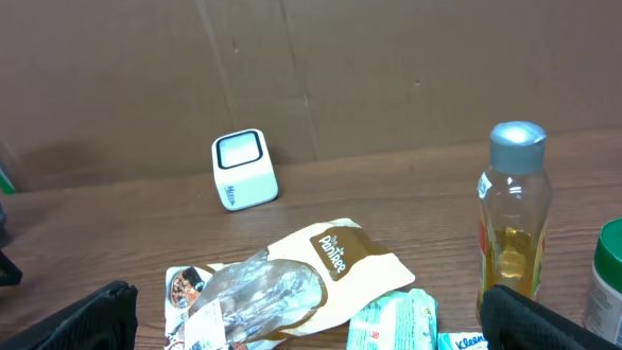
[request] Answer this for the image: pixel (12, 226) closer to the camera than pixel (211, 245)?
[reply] No.
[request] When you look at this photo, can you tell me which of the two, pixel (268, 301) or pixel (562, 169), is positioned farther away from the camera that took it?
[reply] I'd go with pixel (562, 169).
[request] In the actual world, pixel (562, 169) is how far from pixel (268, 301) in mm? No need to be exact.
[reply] That's roughly 420 millimetres.
